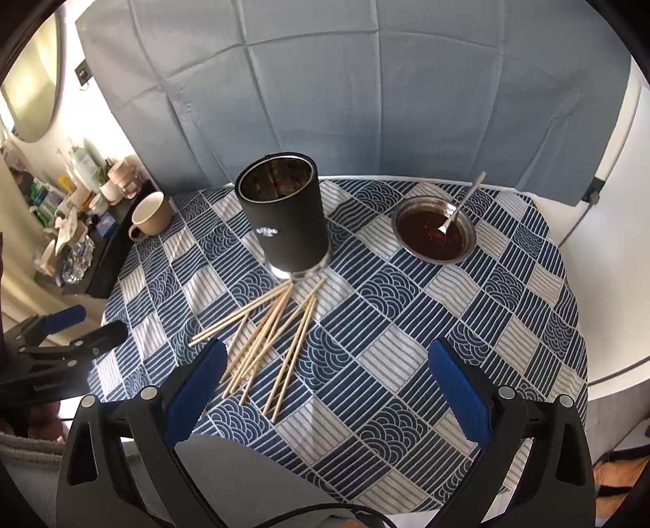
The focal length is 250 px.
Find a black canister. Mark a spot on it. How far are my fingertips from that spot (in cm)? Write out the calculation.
Where the fingertips would meet: at (326, 338), depth ≈ 12.9 cm
Black canister: at (278, 191), depth ≈ 35.8 cm
Forward = object depth - fingertip depth = 35.8 - 12.9 = 22.9 cm
Right of the fingertips ≈ -6.9 cm
Down from the fingertips ≈ -15.4 cm
Distance = √(forward² + right² + down²) = √(22.9² + (-6.9)² + (-15.4)²) = 28.4 cm
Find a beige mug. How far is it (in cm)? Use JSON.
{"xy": [152, 215], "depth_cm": 44.5}
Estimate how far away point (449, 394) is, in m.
0.09
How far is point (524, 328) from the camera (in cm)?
30.3
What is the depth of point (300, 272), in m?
0.39
